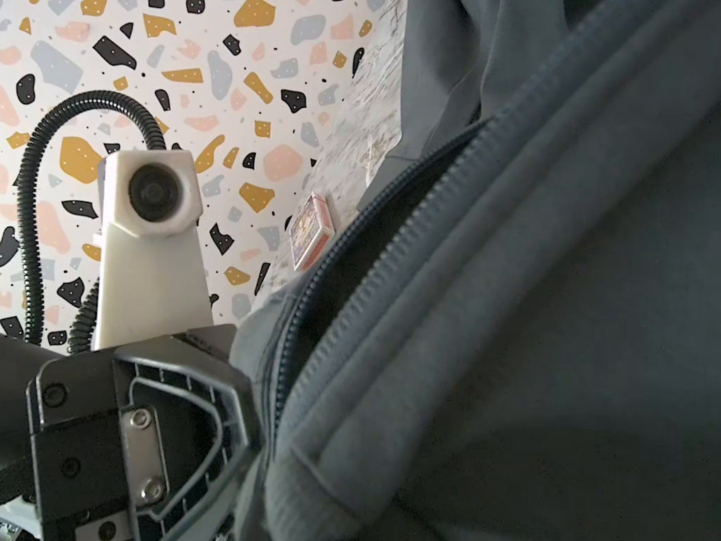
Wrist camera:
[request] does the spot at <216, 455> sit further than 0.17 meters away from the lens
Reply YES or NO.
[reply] NO
